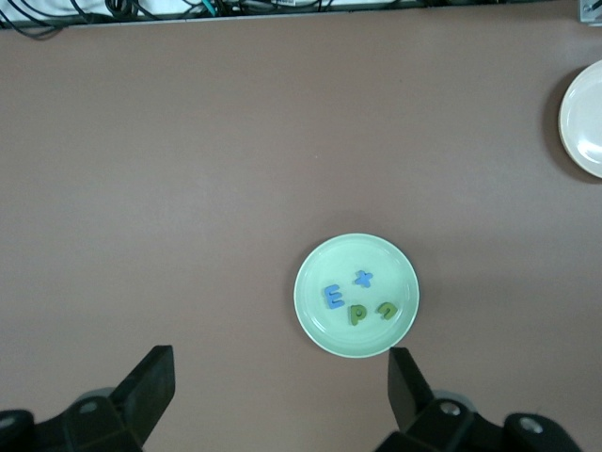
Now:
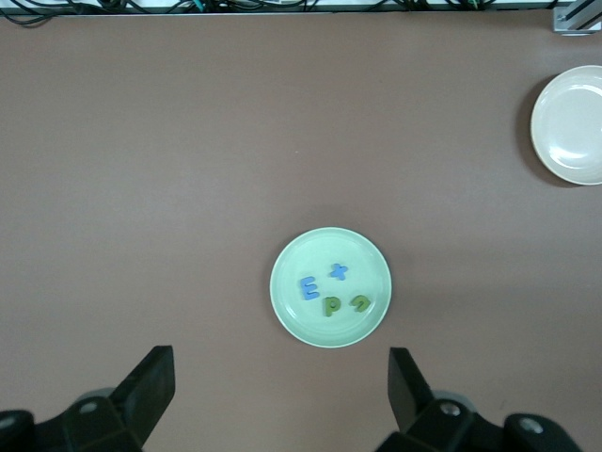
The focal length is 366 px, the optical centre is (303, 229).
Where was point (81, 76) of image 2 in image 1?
[93, 87]
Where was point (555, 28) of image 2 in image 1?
[581, 19]
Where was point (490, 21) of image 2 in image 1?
[513, 14]
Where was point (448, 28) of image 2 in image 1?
[468, 23]
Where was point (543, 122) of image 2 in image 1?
[571, 117]
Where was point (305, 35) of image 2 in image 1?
[321, 36]
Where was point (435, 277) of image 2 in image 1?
[464, 281]
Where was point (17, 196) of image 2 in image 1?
[32, 211]
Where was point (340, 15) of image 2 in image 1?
[357, 14]
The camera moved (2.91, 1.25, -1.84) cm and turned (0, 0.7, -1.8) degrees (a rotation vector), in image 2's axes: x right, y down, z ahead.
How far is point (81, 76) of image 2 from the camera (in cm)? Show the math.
Same point in image 1: (93, 87)
Lens distortion: small
Corrected for the turn = (93, 87) rotated by (0, -0.7, 1.8) degrees = (92, 79)
Shift in x = 92 - 81 = 11 px
Pixels from centre = 92 - 303 = -211 px
Depth = (focal length × move right - pixels from centre × move ahead) / shift = (366 × 2.91 - (-211) × (-1.84)) / 11 = (1065.06 - 388.24) / 11 = 676.82 / 11 = 61.5 cm
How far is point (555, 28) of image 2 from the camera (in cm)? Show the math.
Same point in image 1: (581, 19)
Lens distortion: small
Corrected for the turn = (581, 19) rotated by (0, -0.7, 1.8) degrees = (580, 30)
Shift in x = 580 - 555 = 25 px
Pixels from centre = 580 - 303 = 277 px
Depth = (focal length × move right - pixels from centre × move ahead) / shift = (366 × 2.91 - 277 × (-1.84)) / 25 = (1065.06 - (-509.68)) / 25 = 1574.74 / 25 = 63.0 cm
